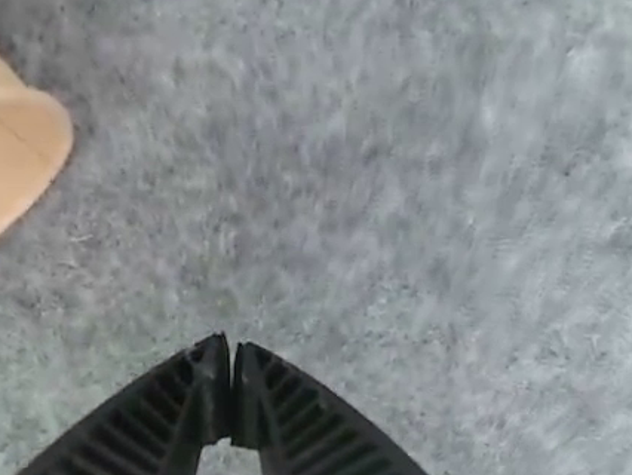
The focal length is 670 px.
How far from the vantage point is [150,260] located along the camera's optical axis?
0.15m

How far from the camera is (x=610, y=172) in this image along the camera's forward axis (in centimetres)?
15.9

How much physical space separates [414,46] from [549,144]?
0.04m

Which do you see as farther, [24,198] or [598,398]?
[598,398]

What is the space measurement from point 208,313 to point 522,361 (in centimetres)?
7.4

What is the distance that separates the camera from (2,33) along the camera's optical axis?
14.3 centimetres

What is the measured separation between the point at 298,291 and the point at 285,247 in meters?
0.01

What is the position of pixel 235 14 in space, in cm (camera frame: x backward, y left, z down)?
(-14.8, 1.8, -4.9)

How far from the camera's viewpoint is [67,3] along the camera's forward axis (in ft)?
0.47

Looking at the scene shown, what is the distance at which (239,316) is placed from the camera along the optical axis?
5.93 inches

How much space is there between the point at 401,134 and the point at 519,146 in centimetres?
2.7

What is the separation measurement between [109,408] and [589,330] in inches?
4.40

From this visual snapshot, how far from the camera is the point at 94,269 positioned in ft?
0.48

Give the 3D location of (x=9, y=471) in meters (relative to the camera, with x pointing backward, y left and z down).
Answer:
(-0.145, 0.068, 0.052)

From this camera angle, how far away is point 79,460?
93 millimetres

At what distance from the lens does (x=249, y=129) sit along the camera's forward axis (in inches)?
5.89

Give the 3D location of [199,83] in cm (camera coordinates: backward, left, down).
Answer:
(-14.8, 2.6, -3.4)

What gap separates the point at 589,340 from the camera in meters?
0.16

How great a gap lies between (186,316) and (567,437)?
94 millimetres
